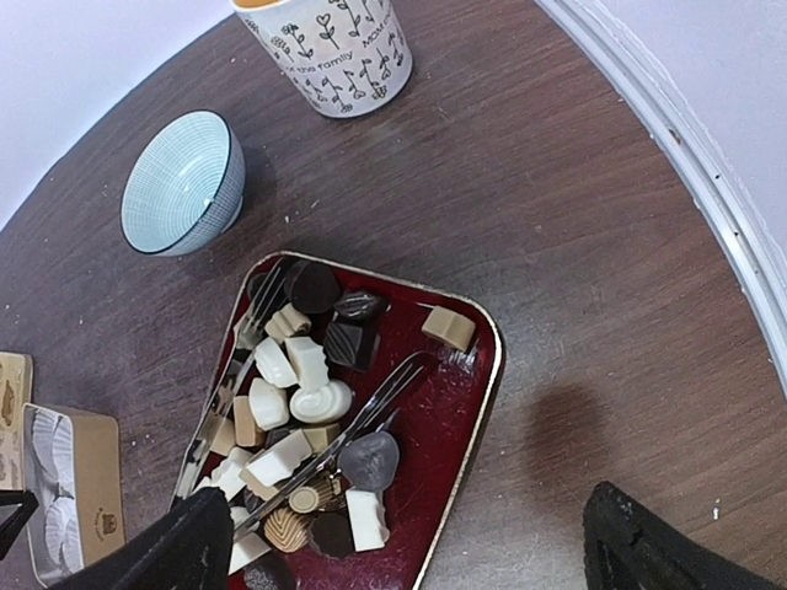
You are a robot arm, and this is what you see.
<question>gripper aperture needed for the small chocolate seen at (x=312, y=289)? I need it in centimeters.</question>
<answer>About 3 centimeters across.</answer>
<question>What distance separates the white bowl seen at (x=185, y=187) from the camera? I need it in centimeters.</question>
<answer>The camera is 30 centimeters from the white bowl seen at (x=185, y=187).</answer>
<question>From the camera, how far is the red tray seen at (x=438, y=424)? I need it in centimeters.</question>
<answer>I'd say 22 centimeters.</answer>
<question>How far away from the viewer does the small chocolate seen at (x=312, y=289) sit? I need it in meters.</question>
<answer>Depth: 0.24 meters.</answer>
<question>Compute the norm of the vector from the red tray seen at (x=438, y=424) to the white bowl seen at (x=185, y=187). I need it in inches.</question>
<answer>Looks like 10 inches.</answer>
